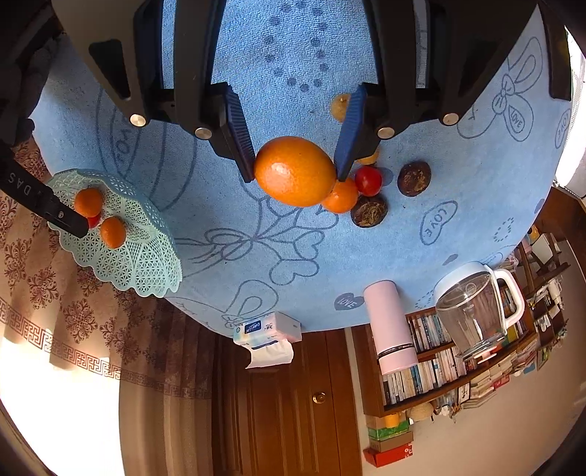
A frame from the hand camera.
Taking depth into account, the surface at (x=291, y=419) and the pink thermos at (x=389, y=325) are 106.3 cm apart.
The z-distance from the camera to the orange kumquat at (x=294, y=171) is 10.0 cm.
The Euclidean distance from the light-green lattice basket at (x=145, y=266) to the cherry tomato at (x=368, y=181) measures 30.8 cm.
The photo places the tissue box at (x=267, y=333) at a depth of 41.4 cm.
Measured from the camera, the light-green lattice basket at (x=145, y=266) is 27.4 cm away.
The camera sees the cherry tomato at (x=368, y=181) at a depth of 19.5 cm.
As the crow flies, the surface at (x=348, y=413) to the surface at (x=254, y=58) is 143.4 cm.
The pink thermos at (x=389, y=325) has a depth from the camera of 32.4 cm.
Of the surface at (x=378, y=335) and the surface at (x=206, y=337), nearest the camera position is the surface at (x=378, y=335).
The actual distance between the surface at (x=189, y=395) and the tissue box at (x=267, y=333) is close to 66.5 cm.
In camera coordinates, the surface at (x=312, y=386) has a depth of 107.0 cm.
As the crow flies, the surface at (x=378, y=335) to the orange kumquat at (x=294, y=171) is 33.1 cm.
